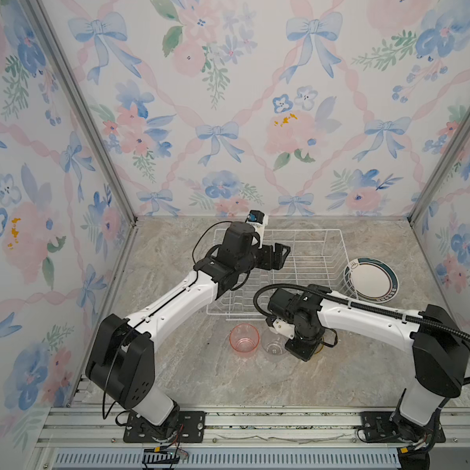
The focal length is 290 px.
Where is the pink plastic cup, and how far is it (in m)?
(244, 337), 0.901 m
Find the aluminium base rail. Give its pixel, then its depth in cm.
(228, 428), 76.7 cm
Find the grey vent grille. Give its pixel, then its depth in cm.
(64, 458), 71.7 cm
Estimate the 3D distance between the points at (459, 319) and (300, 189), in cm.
71.9
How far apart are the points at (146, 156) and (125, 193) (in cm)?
19.8
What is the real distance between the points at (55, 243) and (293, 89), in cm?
80.1
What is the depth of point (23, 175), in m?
0.674
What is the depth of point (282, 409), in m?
0.797
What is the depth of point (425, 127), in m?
0.963
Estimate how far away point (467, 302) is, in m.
0.944
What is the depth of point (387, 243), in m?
1.151
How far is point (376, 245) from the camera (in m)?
1.143
